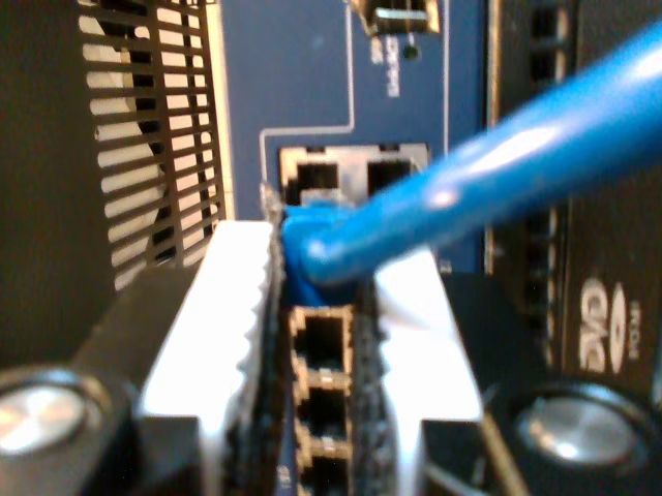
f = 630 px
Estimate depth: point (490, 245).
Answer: Point (490, 245) sits about 3.9in away.
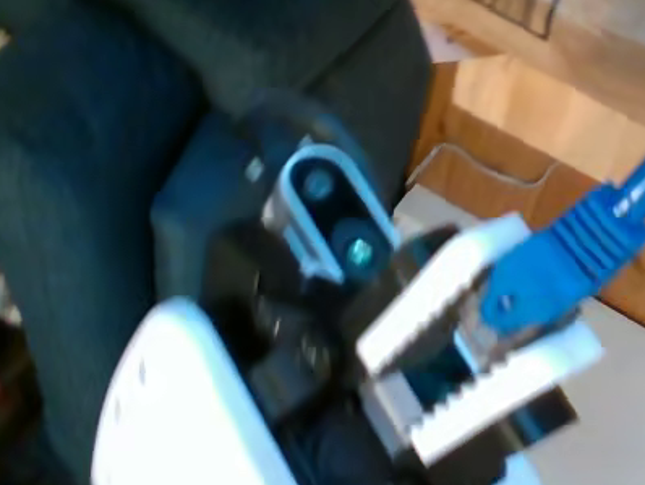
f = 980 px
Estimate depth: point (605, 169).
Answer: Point (605, 169) sits about 26.1in away.
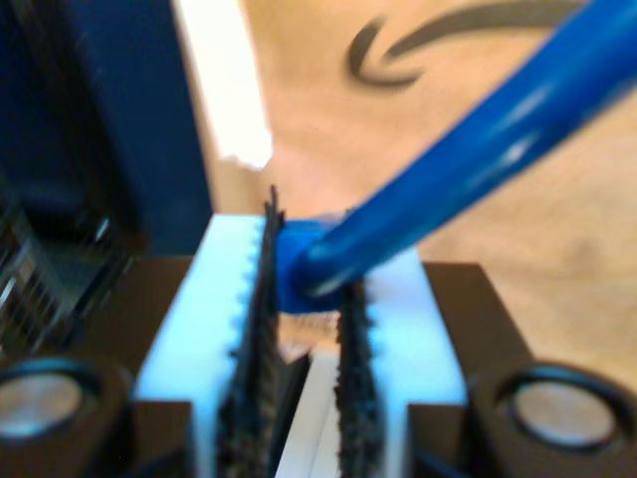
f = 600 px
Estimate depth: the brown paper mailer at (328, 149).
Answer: The brown paper mailer at (328, 149) sits about 18.7in away.
